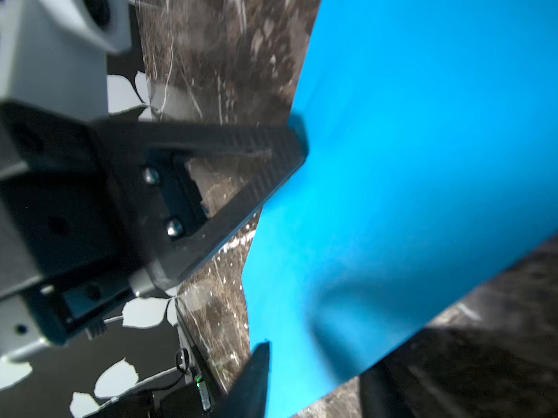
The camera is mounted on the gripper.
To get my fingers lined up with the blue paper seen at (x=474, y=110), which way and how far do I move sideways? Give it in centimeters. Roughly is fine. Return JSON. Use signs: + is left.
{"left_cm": -4}
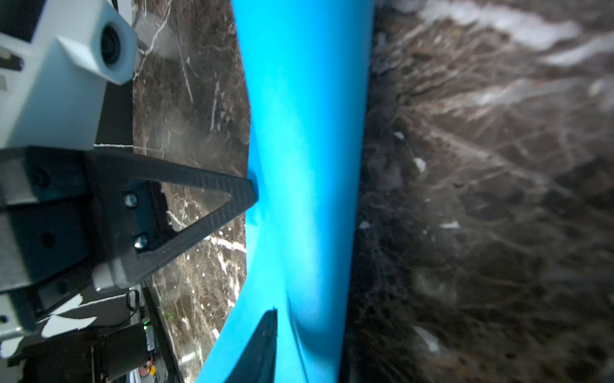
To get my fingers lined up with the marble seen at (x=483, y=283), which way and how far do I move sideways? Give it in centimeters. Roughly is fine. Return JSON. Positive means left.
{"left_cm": -5}
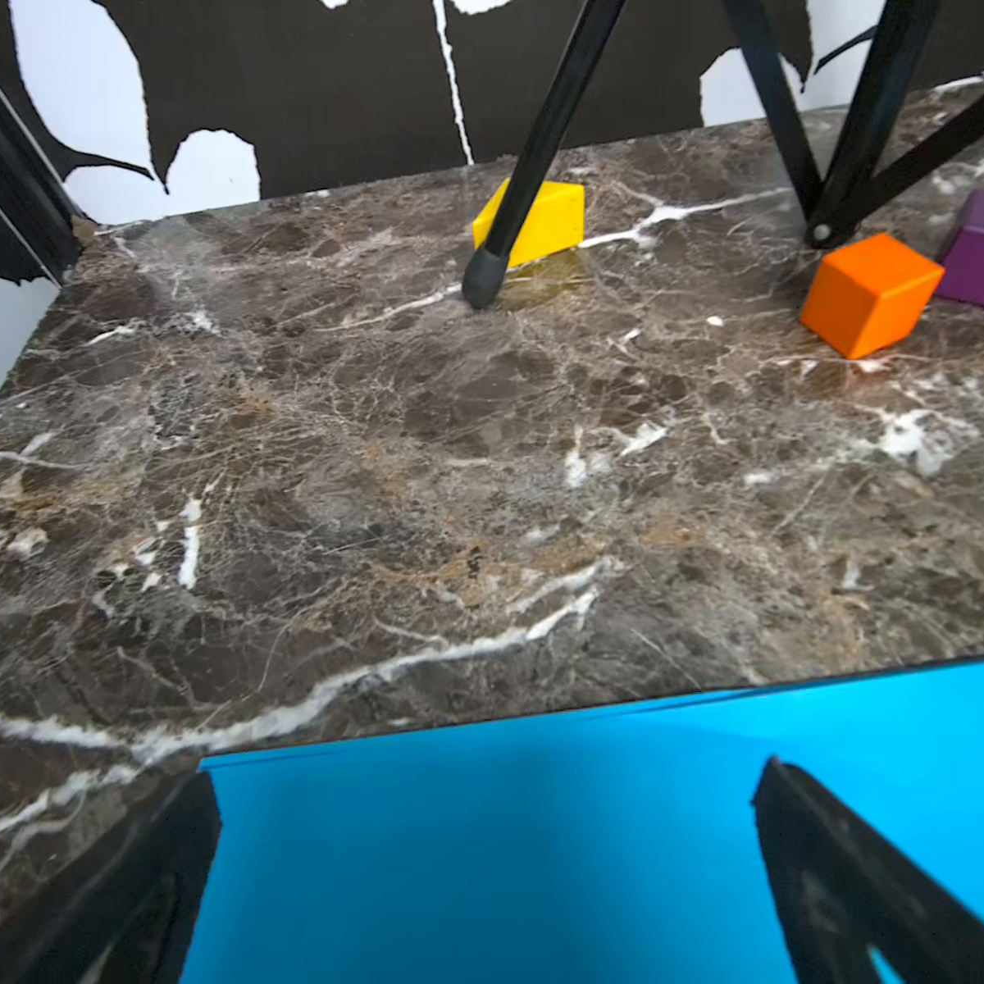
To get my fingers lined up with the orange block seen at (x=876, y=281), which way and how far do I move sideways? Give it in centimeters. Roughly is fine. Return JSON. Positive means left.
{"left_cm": -15}
